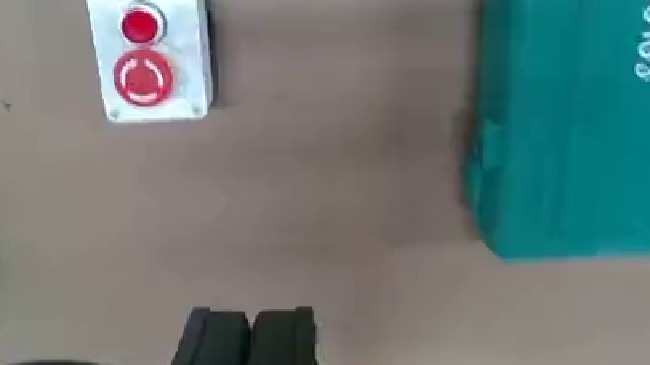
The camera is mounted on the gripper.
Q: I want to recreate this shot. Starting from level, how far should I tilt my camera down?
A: 65°.
